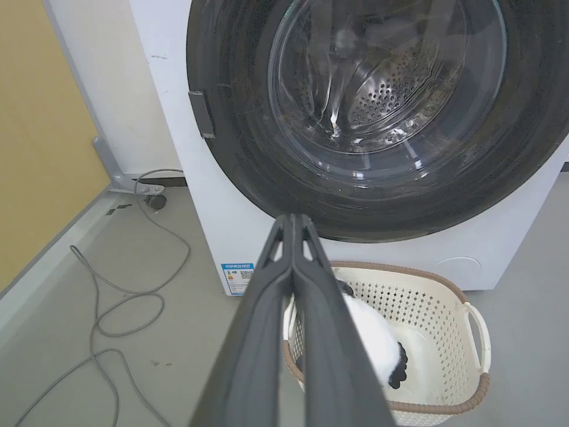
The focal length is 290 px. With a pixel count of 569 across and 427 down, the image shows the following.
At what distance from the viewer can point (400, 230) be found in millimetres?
462

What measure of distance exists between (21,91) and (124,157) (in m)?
0.39

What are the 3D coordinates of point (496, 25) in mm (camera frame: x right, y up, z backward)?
(249, 221, -310)

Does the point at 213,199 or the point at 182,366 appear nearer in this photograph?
the point at 213,199

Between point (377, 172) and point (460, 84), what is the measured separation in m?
0.17

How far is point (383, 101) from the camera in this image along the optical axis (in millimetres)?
417

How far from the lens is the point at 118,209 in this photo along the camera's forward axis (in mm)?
1104

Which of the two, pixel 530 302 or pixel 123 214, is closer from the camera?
pixel 530 302

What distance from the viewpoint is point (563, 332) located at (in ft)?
1.82

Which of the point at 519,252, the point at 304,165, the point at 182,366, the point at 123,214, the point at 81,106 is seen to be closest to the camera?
the point at 304,165

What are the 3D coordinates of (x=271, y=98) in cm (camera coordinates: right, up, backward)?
(-1.8, 16.2, -40.7)

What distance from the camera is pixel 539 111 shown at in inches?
12.96

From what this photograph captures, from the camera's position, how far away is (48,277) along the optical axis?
0.86m

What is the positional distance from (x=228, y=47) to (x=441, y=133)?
32.3cm

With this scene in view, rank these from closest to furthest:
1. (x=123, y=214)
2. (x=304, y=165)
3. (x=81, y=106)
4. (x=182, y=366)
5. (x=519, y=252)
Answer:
1. (x=304, y=165)
2. (x=182, y=366)
3. (x=519, y=252)
4. (x=81, y=106)
5. (x=123, y=214)

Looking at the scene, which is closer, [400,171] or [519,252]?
[400,171]

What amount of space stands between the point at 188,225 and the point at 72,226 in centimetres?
35.8

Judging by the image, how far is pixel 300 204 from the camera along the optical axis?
45.4cm

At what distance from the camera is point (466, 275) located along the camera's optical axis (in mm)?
591

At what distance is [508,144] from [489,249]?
0.860ft

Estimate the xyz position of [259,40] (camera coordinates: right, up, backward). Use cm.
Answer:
(-3.1, 21.3, -35.0)

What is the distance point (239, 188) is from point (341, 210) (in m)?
0.16

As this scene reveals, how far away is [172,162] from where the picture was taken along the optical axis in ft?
3.60
